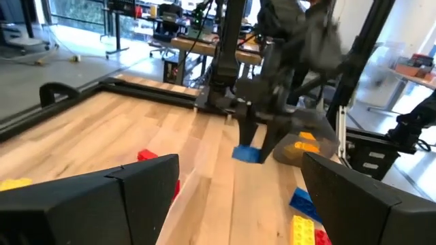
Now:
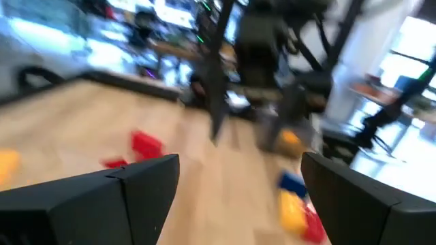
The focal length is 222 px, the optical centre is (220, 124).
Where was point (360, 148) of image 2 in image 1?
[400, 154]
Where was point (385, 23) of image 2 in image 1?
out of view
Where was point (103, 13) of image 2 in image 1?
[131, 11]
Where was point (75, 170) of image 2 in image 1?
hidden
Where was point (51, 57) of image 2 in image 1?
[87, 58]
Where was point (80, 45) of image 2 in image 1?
[113, 45]
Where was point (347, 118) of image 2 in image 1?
[389, 104]
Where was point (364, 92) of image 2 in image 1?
[410, 75]
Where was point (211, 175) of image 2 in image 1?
[218, 197]
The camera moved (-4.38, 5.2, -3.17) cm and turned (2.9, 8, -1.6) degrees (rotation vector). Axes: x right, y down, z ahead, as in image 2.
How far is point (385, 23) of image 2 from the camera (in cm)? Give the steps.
Match in image 1: out of view, so can't triangulate
Depth by eye ≈ 375.0 cm
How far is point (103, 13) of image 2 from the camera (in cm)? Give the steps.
Match in image 1: (131, 11)
Lens distortion: small
Corrected for the turn = (131, 11) rotated by (-2.9, -8, 1.6) degrees = (99, 15)
Disparity in x = 99 - 103 = -4 px, too small to triangulate
Depth by eye ≈ 380.1 cm
